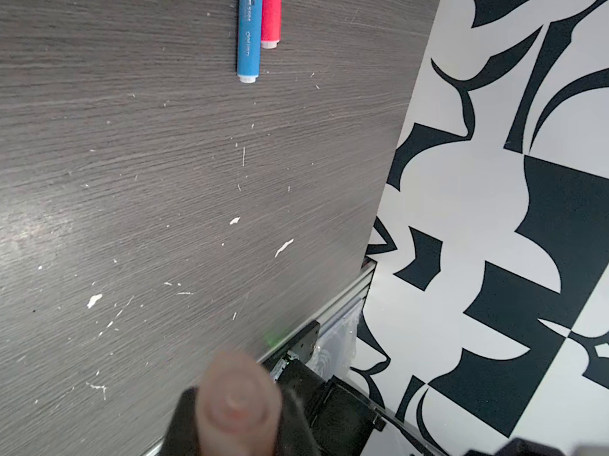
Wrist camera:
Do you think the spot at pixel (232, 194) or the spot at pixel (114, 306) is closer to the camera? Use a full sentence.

Of the two, the spot at pixel (232, 194) and the spot at pixel (114, 306), the one nearest the camera is the spot at pixel (114, 306).

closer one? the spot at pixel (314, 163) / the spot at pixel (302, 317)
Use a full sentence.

In the comparison between the spot at pixel (314, 163) and the spot at pixel (302, 317), the closer to the camera is the spot at pixel (314, 163).

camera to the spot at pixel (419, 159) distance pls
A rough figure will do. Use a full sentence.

The camera is separated from the spot at pixel (419, 159) by 690 mm.

